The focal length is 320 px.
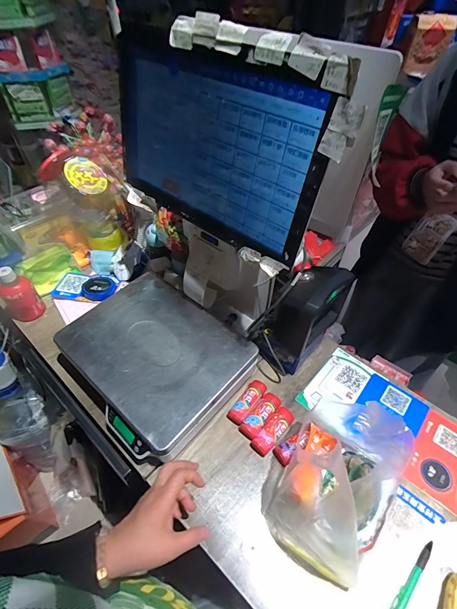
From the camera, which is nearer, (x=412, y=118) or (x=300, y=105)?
(x=300, y=105)

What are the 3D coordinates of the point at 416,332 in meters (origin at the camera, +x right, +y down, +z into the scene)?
(0.603, 0.091, 1.011)

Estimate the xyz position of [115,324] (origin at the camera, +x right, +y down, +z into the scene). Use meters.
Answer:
(-0.239, 0.042, 0.666)

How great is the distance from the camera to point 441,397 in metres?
1.66

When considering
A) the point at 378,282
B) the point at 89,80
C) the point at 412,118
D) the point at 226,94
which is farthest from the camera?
the point at 89,80

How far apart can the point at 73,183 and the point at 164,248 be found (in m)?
0.27

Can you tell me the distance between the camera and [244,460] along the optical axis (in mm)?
577

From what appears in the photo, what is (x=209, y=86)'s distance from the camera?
40.3cm

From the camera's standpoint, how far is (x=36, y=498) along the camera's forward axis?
1275 mm

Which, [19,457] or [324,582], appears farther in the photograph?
[19,457]

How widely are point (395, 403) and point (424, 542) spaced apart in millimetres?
233

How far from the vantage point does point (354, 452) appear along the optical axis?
0.54 metres

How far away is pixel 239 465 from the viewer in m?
0.57

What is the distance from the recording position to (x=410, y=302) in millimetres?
990

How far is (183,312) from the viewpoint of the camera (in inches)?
27.10

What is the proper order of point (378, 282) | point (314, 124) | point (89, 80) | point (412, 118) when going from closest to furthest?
point (314, 124) → point (412, 118) → point (378, 282) → point (89, 80)

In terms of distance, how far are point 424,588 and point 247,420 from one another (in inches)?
13.63

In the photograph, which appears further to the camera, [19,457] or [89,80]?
[89,80]

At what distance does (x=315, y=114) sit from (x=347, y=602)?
651mm

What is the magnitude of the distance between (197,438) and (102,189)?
0.66 m

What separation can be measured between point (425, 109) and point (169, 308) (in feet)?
2.46

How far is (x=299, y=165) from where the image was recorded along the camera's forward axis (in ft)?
1.25

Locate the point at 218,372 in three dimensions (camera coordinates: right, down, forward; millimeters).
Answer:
(-18, 127, 586)
